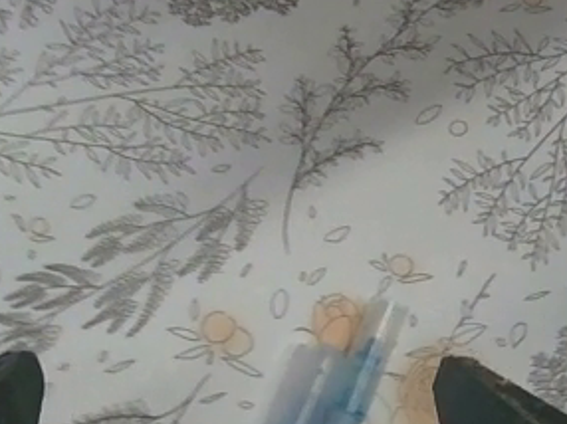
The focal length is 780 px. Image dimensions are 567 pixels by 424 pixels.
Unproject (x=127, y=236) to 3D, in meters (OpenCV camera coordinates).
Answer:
(-0.051, 0.008, 0.254)

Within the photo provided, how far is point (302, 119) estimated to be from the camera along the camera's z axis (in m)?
0.274

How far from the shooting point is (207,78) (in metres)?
0.275

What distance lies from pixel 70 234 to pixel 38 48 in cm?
7.0

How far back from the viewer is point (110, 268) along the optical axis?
25.0 centimetres

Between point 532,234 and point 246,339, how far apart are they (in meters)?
0.104

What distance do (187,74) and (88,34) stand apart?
38 millimetres

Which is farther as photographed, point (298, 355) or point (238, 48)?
point (238, 48)

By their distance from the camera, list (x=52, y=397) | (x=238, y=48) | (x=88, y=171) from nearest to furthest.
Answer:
(x=52, y=397) < (x=88, y=171) < (x=238, y=48)

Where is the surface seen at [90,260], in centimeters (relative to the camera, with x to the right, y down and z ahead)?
(-6.3, 1.6, 25.0)

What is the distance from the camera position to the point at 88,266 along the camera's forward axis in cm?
24.9

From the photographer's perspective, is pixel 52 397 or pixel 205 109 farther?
pixel 205 109

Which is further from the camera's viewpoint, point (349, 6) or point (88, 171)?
point (349, 6)

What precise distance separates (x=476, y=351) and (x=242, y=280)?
0.079 m

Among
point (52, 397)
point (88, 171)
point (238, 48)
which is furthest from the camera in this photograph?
point (238, 48)

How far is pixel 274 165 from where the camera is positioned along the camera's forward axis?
0.267m

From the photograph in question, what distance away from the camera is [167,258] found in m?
0.253

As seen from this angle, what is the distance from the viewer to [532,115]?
0.929ft

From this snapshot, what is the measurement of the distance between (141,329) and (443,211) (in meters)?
0.109

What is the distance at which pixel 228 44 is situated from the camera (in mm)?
281

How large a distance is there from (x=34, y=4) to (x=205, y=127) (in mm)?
77

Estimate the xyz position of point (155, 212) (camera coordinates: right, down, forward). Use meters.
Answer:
(-0.043, 0.001, 0.257)

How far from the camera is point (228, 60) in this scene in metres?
0.278
